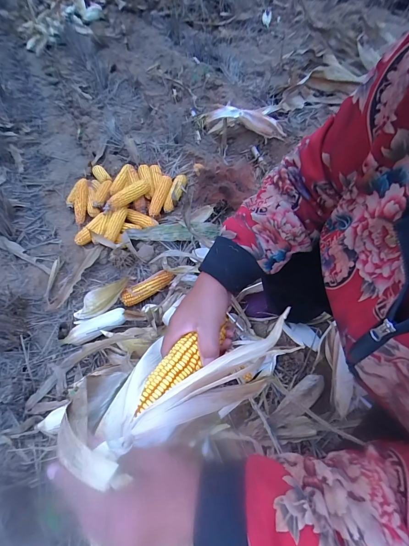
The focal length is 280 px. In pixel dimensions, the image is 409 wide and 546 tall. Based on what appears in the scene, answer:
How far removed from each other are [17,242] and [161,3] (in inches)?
83.58

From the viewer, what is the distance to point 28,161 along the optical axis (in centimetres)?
137.8

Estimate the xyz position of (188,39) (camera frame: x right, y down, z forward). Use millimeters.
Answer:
(-110, -1576, 1896)

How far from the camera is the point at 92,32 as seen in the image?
7.076 ft

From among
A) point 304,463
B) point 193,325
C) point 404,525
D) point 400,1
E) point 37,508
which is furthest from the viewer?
point 400,1

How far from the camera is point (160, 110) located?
1460 millimetres

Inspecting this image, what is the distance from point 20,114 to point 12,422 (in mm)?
1732

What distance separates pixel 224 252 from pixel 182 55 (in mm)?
1951

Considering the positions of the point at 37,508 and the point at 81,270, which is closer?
the point at 37,508

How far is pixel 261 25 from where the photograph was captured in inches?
77.20

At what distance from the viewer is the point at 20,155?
1416mm

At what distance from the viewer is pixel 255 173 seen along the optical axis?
1.12 metres

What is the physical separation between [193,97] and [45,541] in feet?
5.77

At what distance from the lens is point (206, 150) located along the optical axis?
1281 mm

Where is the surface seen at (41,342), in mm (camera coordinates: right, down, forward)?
(-500, 215, 861)

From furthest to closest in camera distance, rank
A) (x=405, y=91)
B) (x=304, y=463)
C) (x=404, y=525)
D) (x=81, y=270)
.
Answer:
(x=81, y=270), (x=304, y=463), (x=405, y=91), (x=404, y=525)

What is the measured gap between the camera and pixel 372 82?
0.27 metres

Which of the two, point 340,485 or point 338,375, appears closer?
point 340,485

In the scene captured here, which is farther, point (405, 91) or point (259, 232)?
point (259, 232)

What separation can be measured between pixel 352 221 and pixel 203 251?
0.68 metres

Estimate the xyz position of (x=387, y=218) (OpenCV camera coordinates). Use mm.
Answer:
(167, -50, 256)

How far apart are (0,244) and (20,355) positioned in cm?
44.8

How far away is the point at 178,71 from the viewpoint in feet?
5.43
